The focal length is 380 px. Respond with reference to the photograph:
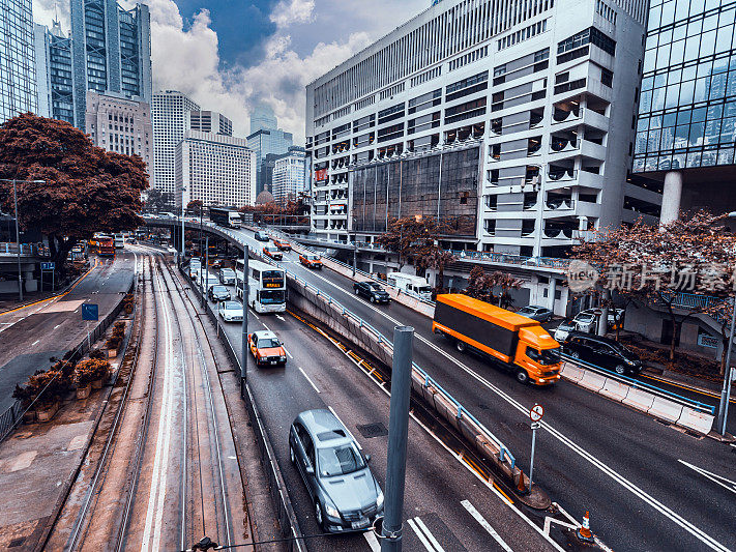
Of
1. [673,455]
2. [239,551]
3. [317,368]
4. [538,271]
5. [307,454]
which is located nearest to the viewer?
[239,551]

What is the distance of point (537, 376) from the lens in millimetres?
20188

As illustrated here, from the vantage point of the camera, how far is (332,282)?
46311 mm

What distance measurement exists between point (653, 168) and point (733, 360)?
21.0 m

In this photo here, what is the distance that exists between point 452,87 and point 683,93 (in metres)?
33.7

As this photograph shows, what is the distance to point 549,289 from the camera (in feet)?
135

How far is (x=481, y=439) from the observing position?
48.2ft

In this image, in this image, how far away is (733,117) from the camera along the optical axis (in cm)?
3096

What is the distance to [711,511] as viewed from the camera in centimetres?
1150

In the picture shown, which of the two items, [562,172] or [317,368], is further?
[562,172]

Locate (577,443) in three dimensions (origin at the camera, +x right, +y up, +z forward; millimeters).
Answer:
(8770, -7020, 15340)

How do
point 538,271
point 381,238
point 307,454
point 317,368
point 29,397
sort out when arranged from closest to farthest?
point 307,454 < point 29,397 < point 317,368 < point 538,271 < point 381,238

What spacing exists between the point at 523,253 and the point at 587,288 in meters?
19.7

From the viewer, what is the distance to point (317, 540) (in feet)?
34.2

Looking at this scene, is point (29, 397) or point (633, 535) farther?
point (29, 397)

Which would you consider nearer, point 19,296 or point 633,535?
point 633,535

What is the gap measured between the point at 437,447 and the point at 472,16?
6589cm

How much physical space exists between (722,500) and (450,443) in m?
9.03

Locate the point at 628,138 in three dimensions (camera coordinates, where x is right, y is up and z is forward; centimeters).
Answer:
(3385, 1782, 4722)

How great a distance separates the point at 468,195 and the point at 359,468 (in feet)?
165

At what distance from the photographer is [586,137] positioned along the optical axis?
45774 mm

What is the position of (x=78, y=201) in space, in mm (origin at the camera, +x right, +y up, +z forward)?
(-29696, 7653, 39842)

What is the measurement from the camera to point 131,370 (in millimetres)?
22933
